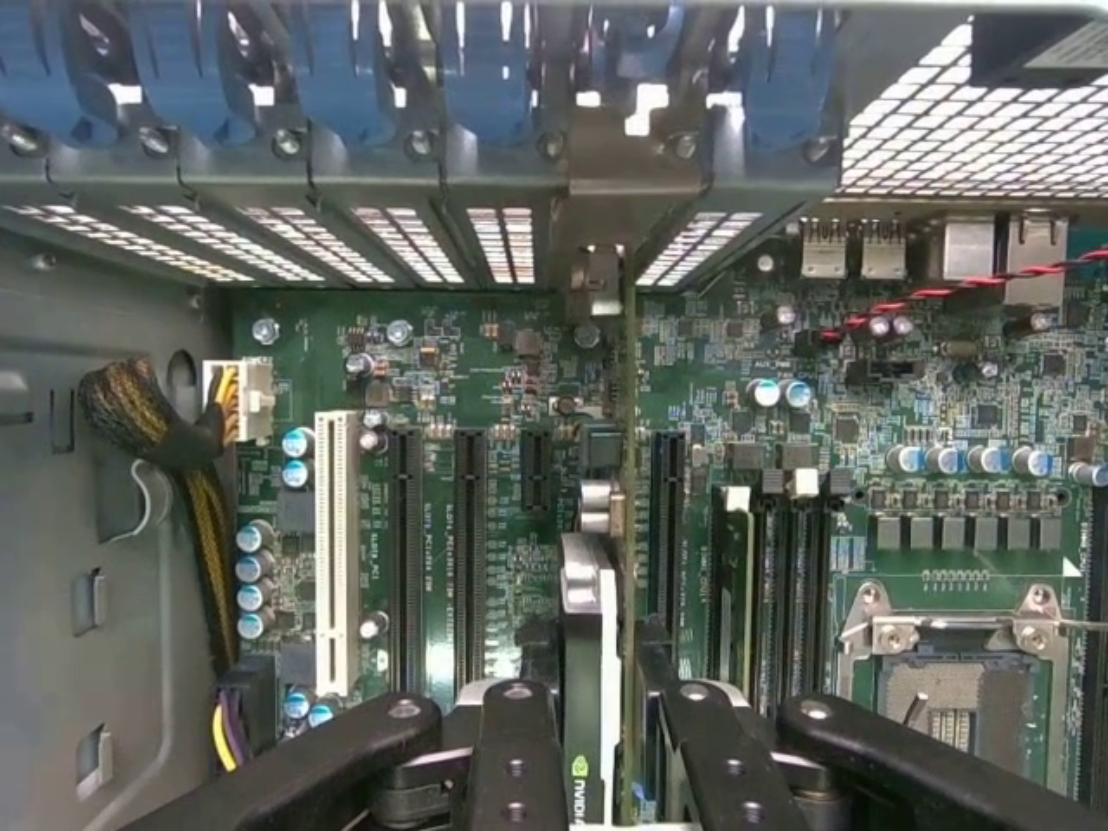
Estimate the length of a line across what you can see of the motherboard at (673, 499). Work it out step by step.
Physical size ~ 27.7 cm
Endpoints: (237, 467), (1092, 531)
Size in pixels = sqrt((1092 - 237)**2 + (531 - 467)**2) = 857 px
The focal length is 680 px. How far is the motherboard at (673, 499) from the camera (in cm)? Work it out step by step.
Depth = focal length * physical size / size in pixels = 680 * 27.7 / 857 = 22.0 cm
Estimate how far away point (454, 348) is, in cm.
21.6
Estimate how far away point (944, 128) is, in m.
0.13
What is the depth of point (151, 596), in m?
0.18
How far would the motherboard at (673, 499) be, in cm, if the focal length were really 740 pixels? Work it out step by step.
Depth = focal length * physical size / size in pixels = 740 * 27.7 / 857 = 23.9 cm
